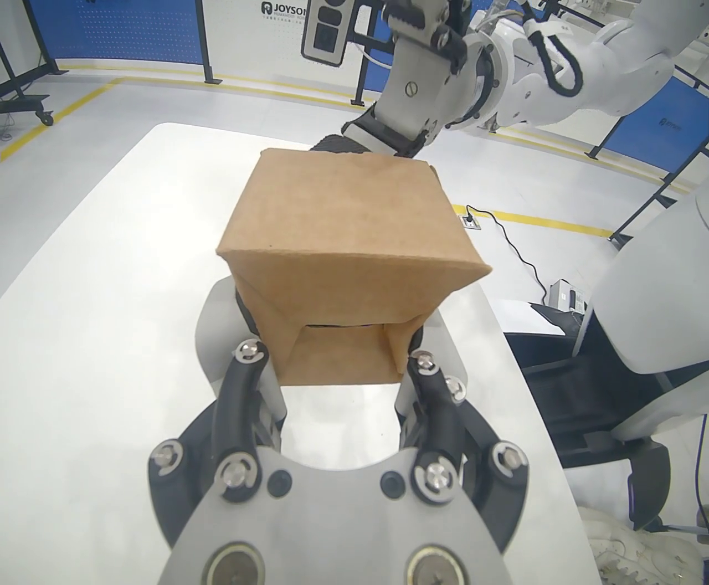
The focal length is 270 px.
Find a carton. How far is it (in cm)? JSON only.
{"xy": [343, 244], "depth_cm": 7.4}
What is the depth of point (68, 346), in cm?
23.6
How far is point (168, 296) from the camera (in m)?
0.291
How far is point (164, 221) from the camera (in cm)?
36.1
